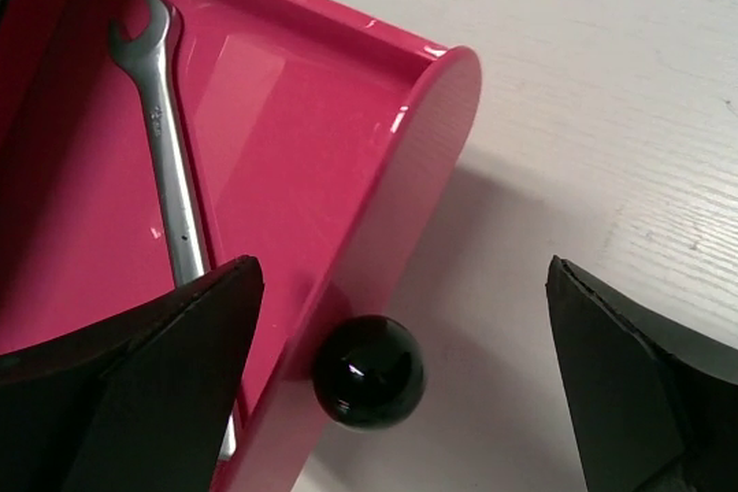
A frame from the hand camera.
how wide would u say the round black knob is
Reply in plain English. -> I'd say 3 centimeters.
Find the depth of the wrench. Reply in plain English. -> Looks like 19 centimeters.
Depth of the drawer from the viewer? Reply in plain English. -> I'd say 17 centimeters.
